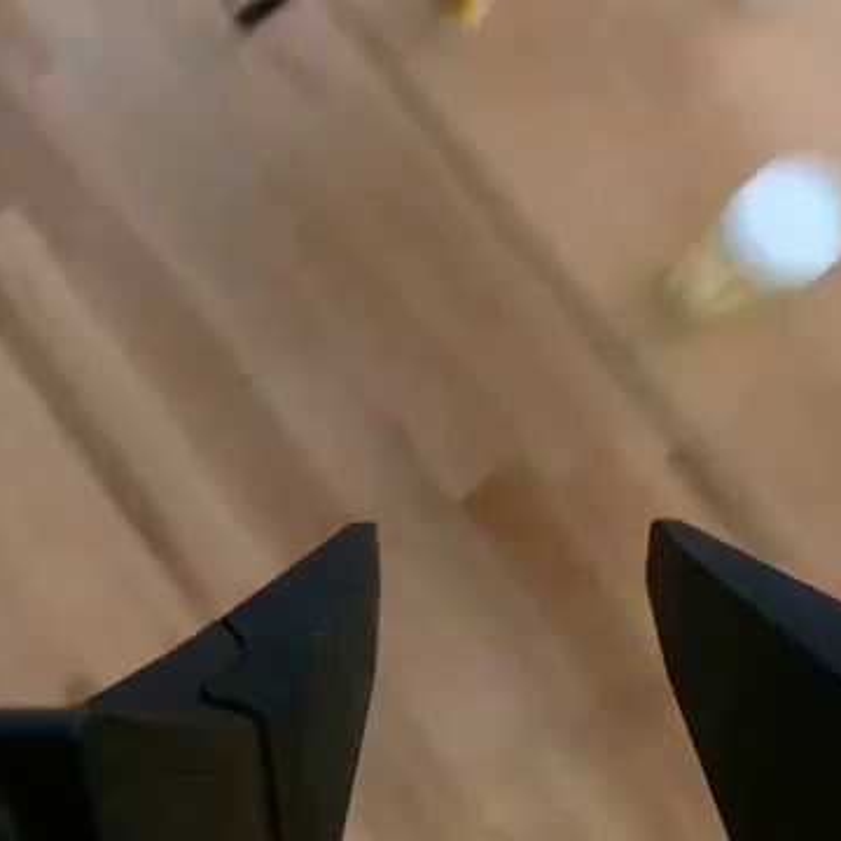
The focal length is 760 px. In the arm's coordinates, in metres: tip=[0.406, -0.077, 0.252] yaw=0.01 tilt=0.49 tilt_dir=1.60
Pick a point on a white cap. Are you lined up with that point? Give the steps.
White cap: at (790, 213)
Where the gripper would land: (480, 530)
Error right in the picture ≈ 0.063 m
Error up in the picture ≈ 0.070 m
Picture right, in the arm's axes = (cos(yaw), sin(yaw)) = (cos(0.01), sin(0.01)) = (1.000, 0.010)
Picture up, in the arm's axes = (-sin(yaw), cos(yaw)) = (-0.010, 1.000)
Move = error right × picture right + error up × picture up = 0.063 × (1.000, 0.010) + 0.070 × (-0.010, 1.000) = (0.062, 0.071) m
Goal = tip + move = (0.406, -0.077) + (0.062, 0.071) = (0.468, -0.006) m
Length of the move = √(0.062² + 0.071²) = 0.094 m
Lined up (within 0.02 m)? 0.094 ≥ 0.02, so no
